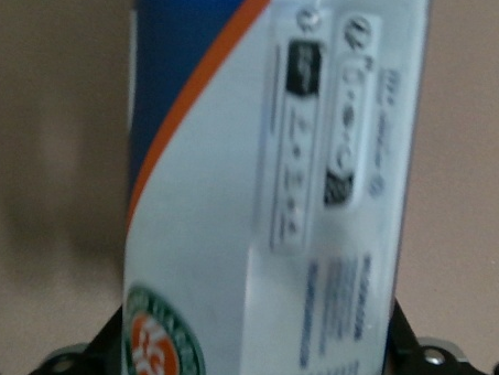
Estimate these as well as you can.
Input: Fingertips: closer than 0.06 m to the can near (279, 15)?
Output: no
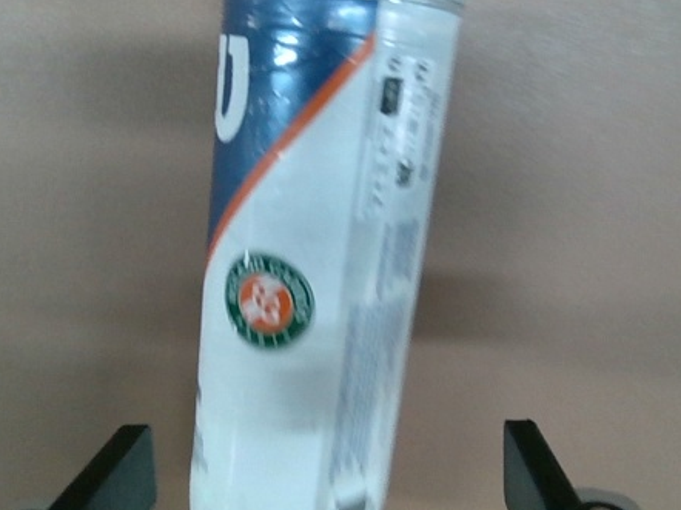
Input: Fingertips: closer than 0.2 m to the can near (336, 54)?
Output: yes
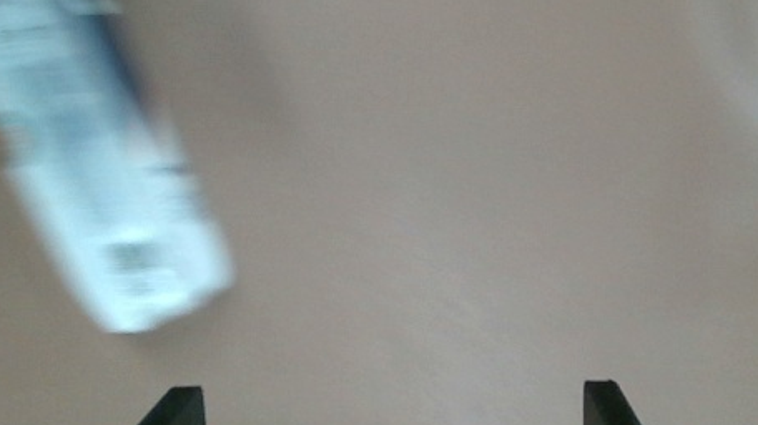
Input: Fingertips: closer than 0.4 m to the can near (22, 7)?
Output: yes
